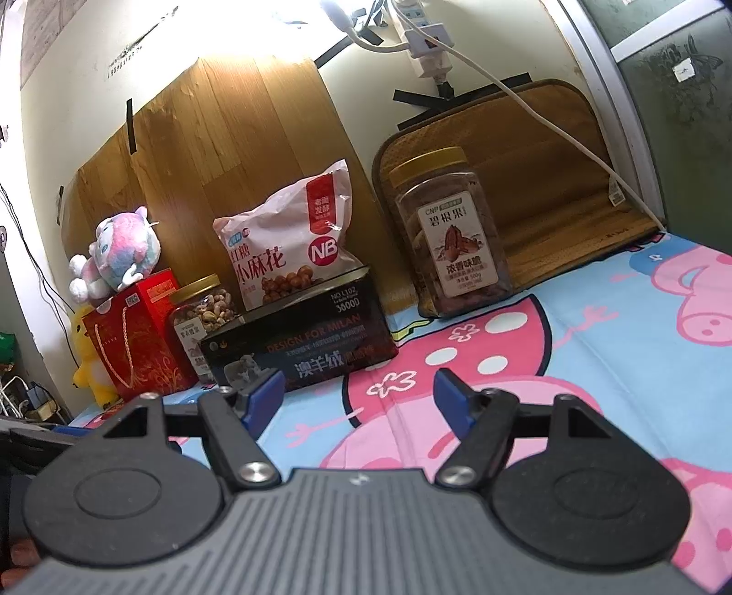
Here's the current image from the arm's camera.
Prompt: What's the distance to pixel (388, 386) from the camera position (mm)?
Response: As far as I can tell, pixel (388, 386) is 268 mm from the camera.

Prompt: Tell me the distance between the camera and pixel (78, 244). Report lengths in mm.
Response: The picture puts pixel (78, 244) at a depth of 626 mm.

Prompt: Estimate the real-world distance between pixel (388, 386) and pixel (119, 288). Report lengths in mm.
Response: Going straight from pixel (388, 386) to pixel (119, 288) covers 493 mm.

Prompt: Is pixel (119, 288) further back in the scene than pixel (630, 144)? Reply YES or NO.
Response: YES

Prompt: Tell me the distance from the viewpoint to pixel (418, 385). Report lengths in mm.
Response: From the lens, pixel (418, 385) is about 252 mm away.

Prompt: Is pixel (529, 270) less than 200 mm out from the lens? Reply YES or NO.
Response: NO

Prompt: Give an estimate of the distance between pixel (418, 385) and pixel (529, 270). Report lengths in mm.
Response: Straight-line distance, pixel (418, 385) to pixel (529, 270): 217 mm.

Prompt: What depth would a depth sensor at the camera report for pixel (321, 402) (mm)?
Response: Looking through the camera, pixel (321, 402) is about 292 mm away.

